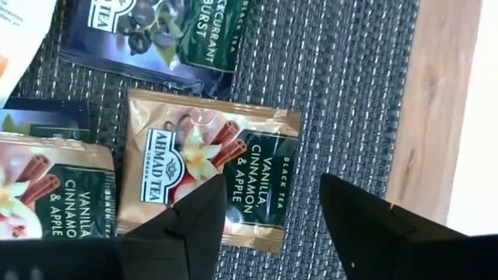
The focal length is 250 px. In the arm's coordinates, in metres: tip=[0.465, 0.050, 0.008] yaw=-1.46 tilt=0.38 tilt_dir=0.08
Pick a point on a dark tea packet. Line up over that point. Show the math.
Dark tea packet: at (159, 41)
Where the gripper would land: (276, 180)
Error right in the image ≈ -0.053 m
Error up in the image ≈ 0.064 m
Image right, in the arm's axes = (cos(yaw), sin(yaw)) = (cos(-1.46), sin(-1.46)) = (0.111, -0.994)
Image up, in the arm's axes = (-sin(yaw), cos(yaw)) = (0.994, 0.111)
Move = error right · image right + error up · image up = -0.053 · (0.111, -0.994) + 0.064 · (0.994, 0.111) = (0.058, 0.060) m
Target = tip + move = (0.465, 0.050) + (0.058, 0.060) = (0.523, 0.110) m
Distance to move = √(0.058² + 0.060²) = 0.083 m
Lined up already (within 0.02 m)? 0.083 ≥ 0.02, so no
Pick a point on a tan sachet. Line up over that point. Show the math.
Tan sachet: at (198, 138)
Where the gripper would land: (276, 180)
Error right in the image ≈ -0.035 m
Error up in the image ≈ 0.020 m
Image right, in the arm's axes = (cos(yaw), sin(yaw)) = (cos(-1.46), sin(-1.46)) = (0.111, -0.994)
Image up, in the arm's axes = (-sin(yaw), cos(yaw)) = (0.994, 0.111)
Move = error right · image right + error up · image up = -0.035 · (0.111, -0.994) + 0.020 · (0.994, 0.111) = (0.016, 0.037) m
Target = tip + move = (0.465, 0.050) + (0.016, 0.037) = (0.481, 0.087) m
Distance to move = √(0.016² + 0.037²) = 0.040 m
Lined up already (within 0.02 m)? 0.040 ≥ 0.02, so no
